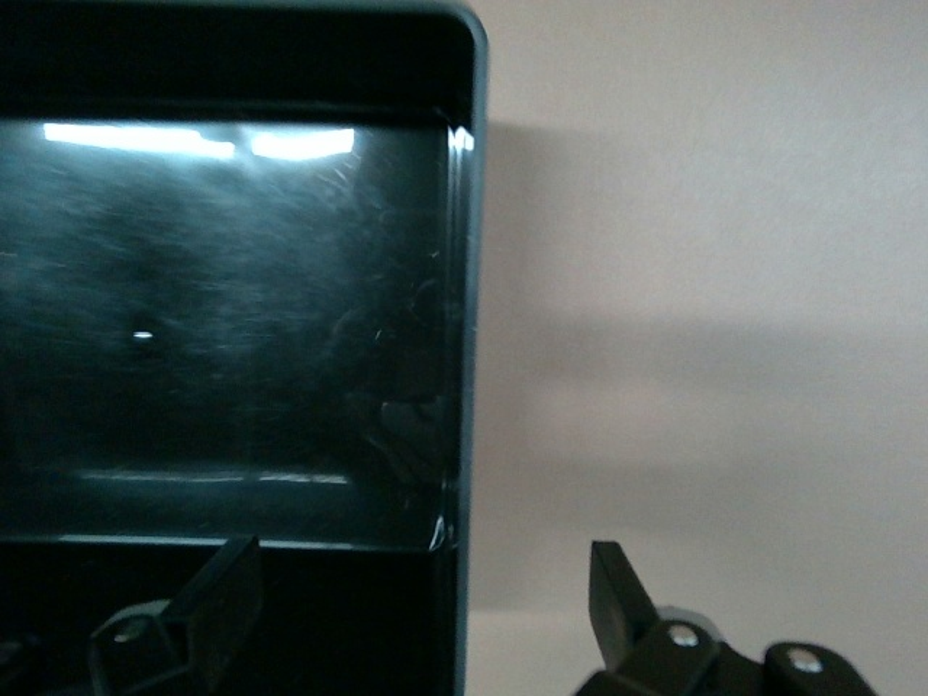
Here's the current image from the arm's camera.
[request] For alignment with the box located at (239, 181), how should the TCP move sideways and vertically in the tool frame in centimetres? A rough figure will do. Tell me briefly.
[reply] Move the gripper 9 cm left and 13 cm up.
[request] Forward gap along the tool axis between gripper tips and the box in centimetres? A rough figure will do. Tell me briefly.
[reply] Roughly 11 cm.
